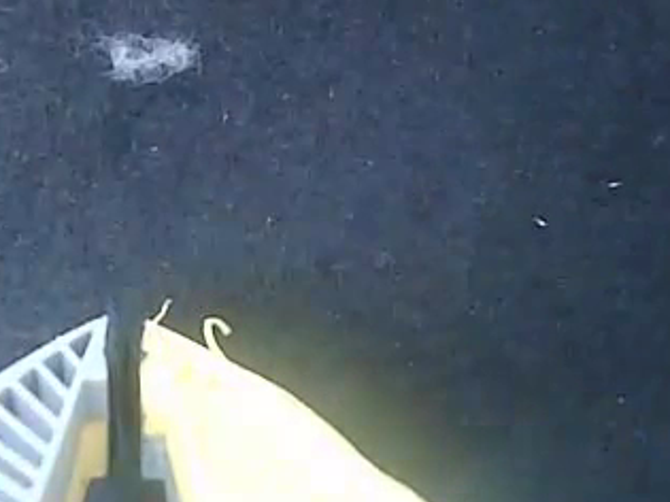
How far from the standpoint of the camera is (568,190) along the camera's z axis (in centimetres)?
15.5

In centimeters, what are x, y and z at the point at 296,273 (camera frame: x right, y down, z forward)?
(-0.6, 0.3, 14.9)

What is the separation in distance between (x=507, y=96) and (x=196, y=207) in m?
0.052

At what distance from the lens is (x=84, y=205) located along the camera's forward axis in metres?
0.147

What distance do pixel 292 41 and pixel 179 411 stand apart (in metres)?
0.067

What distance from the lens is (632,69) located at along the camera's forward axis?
0.521 ft

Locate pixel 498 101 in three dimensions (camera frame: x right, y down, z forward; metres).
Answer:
(0.026, -0.024, 0.156)

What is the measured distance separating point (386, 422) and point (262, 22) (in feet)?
0.211

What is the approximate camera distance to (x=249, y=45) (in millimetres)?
150

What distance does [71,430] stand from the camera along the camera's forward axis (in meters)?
0.105

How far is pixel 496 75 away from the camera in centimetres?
15.6

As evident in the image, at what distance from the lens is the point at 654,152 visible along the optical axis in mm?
158

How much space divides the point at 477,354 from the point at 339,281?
2.3 centimetres

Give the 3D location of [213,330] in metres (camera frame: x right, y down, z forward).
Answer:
(-0.018, 0.012, 0.147)

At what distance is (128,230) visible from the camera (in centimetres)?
14.7

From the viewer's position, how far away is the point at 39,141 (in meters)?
0.147

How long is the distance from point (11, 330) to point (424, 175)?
0.068m

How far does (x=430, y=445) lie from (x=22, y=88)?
8.3 cm
